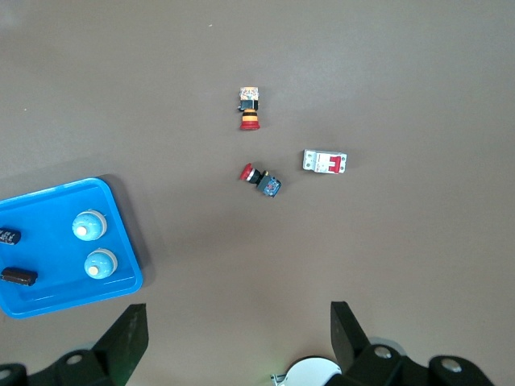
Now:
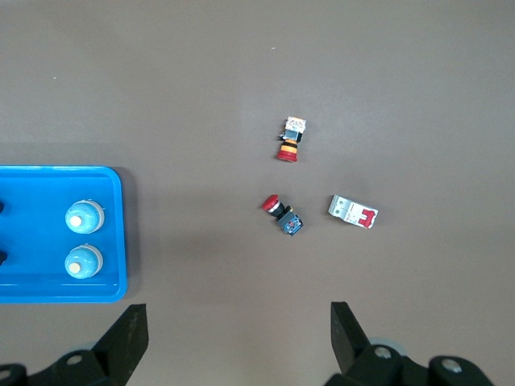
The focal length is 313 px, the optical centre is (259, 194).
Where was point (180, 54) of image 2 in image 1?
[127, 56]
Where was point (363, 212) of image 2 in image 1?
[331, 159]
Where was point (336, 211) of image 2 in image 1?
[307, 165]
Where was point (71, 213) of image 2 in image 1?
[76, 225]
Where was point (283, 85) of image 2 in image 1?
[229, 59]
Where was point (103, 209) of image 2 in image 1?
[103, 214]
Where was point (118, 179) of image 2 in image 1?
[106, 186]
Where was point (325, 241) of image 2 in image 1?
[307, 194]
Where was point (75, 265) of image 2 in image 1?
[93, 268]
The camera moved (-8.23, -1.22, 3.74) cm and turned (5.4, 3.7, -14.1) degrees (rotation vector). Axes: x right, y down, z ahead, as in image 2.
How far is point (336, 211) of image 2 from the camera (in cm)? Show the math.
In image 1: (307, 165)
Lens distortion: small
With the camera's turn undone = (307, 165) rotated by (-5.4, -3.7, 14.1) degrees = (289, 204)
Parallax in x = 289 − 336 = -47 px
Pixels from centre = 289 − 259 = 30 px
Depth = (focal length × move right − pixels from centre × move ahead) / parallax = (313 × (-8.23) − 30 × 3.74) / (-47) = (-2575.99 − 112.2) / (-47) = -2688.19 / (-47) = 57.2 cm
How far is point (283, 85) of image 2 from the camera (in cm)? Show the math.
In image 1: (229, 59)
Lens distortion: small
With the camera's turn undone = (229, 59) rotated by (-5.4, -3.7, 14.1) degrees = (239, 86)
Parallax in x = 239 − 283 = -44 px
Pixels from centre = 239 − 259 = -20 px
Depth = (focal length × move right − pixels from centre × move ahead) / parallax = (313 × (-8.23) − (-20) × 3.74) / (-44) = (-2575.99 − (-74.8)) / (-44) = -2501.19 / (-44) = 56.8 cm
